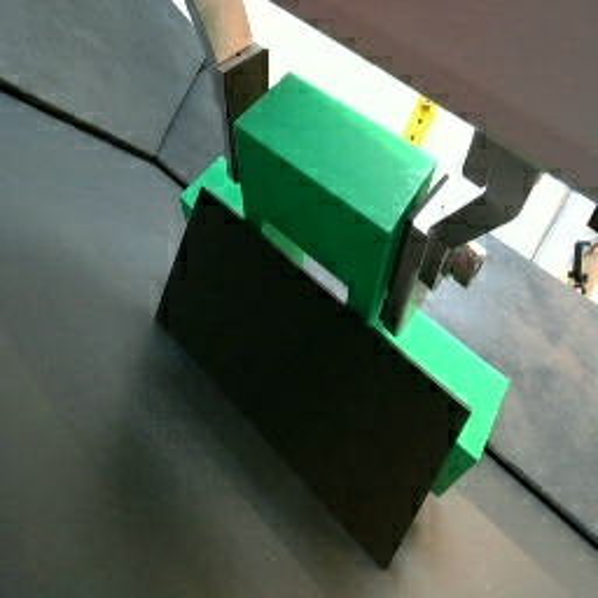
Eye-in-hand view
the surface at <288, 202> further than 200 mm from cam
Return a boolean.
False
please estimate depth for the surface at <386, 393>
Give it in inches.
Around 4.8 in.
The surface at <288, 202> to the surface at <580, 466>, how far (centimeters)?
33.3 cm
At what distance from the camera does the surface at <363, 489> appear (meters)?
The camera is 0.123 m from the surface at <363, 489>.
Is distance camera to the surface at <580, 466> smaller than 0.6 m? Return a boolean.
True
